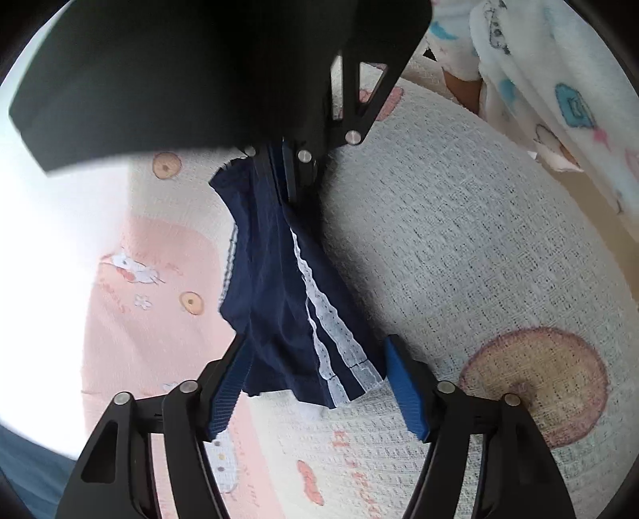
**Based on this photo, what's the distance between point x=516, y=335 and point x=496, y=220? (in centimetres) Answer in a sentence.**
Going straight from point x=516, y=335 to point x=496, y=220 covers 4.4 centimetres.

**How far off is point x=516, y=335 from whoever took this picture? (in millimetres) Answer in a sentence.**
The distance from the camera to point x=516, y=335 is 66 millimetres.

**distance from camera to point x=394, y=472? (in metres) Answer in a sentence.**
Point x=394, y=472 lies at roughly 0.101 metres from the camera.

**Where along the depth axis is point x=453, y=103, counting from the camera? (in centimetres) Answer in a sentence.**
In camera coordinates, point x=453, y=103 has a depth of 8.6 centimetres.

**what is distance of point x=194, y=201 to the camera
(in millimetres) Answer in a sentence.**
The distance between the lens and point x=194, y=201 is 477 millimetres.

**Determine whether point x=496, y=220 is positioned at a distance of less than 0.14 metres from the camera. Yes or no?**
yes

